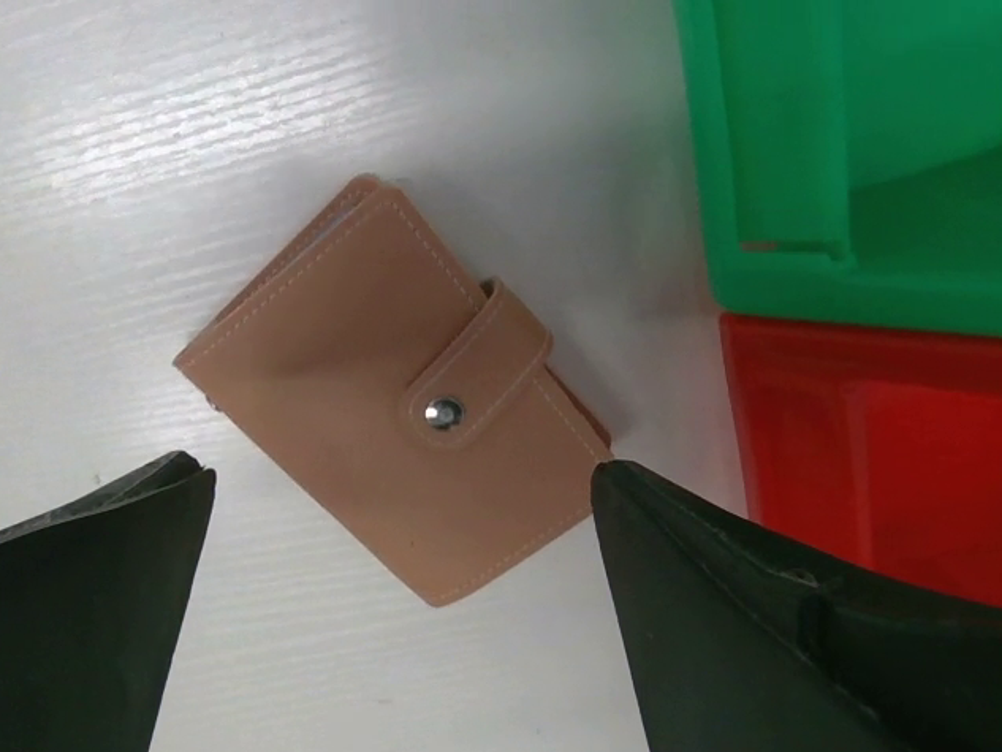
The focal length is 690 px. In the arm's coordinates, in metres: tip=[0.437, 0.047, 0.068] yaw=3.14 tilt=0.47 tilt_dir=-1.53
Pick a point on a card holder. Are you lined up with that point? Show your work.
Card holder: at (368, 360)
Spot straight below the gripper: (403, 406)
Error right in the image: about -0.009 m
Error up in the image: about 0.011 m
Image right, in the arm's axes = (cos(yaw), sin(yaw)) = (cos(3.14), sin(3.14)) = (-1.000, 0.002)
Image up, in the arm's axes = (-sin(yaw), cos(yaw)) = (-0.002, -1.000)
Move = error right * image right + error up * image up = -0.009 * (-1.000, 0.002) + 0.011 * (-0.002, -1.000) = (0.009, -0.011) m
Target = tip + move = (0.437, 0.047) + (0.009, -0.011) = (0.446, 0.036) m
Distance to move = sqrt(0.009^2 + (-0.011)^2) = 0.014 m
Lined up (within 0.02 m)? 0.014 < 0.02, so yes
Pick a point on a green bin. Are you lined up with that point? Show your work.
Green bin: at (888, 111)
Spot straight below the gripper: (403, 406)
Error right in the image: about 0.117 m
Error up in the image: about 0.072 m
Image right, in the arm's axes = (cos(yaw), sin(yaw)) = (cos(3.14), sin(3.14)) = (-1.000, 0.002)
Image up, in the arm's axes = (-sin(yaw), cos(yaw)) = (-0.002, -1.000)
Move = error right * image right + error up * image up = 0.117 * (-1.000, 0.002) + 0.072 * (-0.002, -1.000) = (-0.117, -0.072) m
Target = tip + move = (0.437, 0.047) + (-0.117, -0.072) = (0.320, -0.025) m
Distance to move = sqrt((-0.117)^2 + (-0.072)^2) = 0.137 m
Lined up (within 0.02 m)? 0.137 >= 0.02, so no
